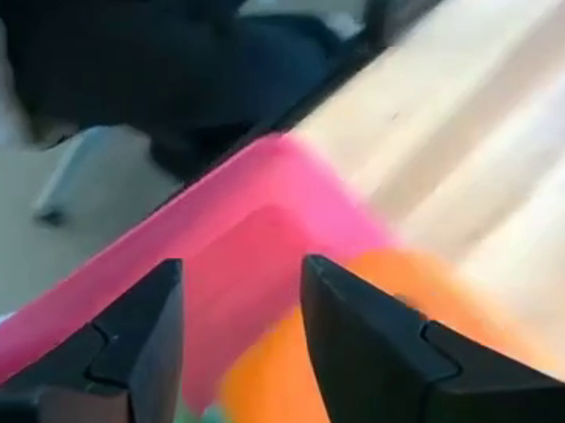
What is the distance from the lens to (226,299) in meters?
0.315

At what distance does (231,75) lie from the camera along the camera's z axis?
0.693 meters

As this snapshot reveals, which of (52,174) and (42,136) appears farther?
(52,174)

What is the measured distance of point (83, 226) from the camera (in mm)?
1194

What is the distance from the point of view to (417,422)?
64 millimetres

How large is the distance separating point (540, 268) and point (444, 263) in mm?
55

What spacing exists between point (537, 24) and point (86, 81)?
54.7cm

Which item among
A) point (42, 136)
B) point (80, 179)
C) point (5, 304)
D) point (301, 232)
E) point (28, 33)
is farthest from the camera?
point (80, 179)

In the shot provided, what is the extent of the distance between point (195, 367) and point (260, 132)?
16.4cm

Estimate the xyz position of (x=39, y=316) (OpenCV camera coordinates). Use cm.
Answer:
(-13.0, 5.7, 25.7)

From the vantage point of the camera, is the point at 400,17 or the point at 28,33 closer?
the point at 400,17

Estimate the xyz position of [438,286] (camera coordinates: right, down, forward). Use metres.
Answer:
(0.046, 0.022, 0.161)

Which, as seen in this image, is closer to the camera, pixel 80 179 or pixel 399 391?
pixel 399 391

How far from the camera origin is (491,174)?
13.91 inches

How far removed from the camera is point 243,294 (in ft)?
1.038

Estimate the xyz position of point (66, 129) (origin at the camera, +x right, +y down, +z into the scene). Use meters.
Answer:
(-0.348, -0.132, 0.771)

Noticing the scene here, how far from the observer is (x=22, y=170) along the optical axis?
1.248 metres

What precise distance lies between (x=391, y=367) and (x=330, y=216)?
0.231 meters

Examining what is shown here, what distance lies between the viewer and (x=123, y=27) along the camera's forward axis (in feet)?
2.179

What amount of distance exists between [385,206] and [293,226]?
0.200 ft

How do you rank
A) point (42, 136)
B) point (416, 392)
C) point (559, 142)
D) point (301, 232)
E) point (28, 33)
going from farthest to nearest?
point (42, 136)
point (28, 33)
point (559, 142)
point (301, 232)
point (416, 392)

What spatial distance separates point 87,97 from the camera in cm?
69.6

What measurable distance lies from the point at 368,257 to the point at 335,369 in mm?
79
